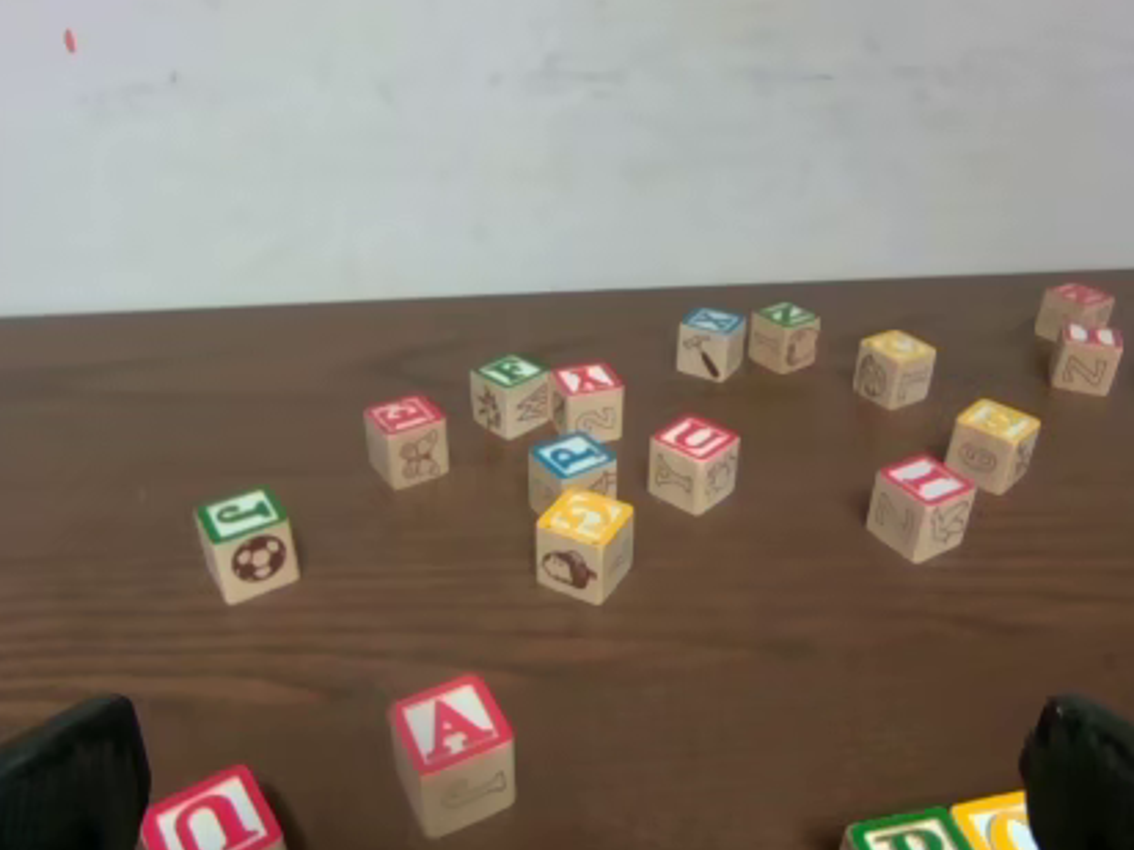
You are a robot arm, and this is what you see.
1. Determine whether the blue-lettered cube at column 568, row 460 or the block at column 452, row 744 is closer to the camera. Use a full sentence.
Measured from the camera, the closer of the blue-lettered cube at column 568, row 460 and the block at column 452, row 744 is the block.
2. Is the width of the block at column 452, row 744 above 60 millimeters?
no
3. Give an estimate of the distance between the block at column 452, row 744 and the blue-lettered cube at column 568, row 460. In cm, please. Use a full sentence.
Between the block at column 452, row 744 and the blue-lettered cube at column 568, row 460, the distance is 15.1 centimeters.
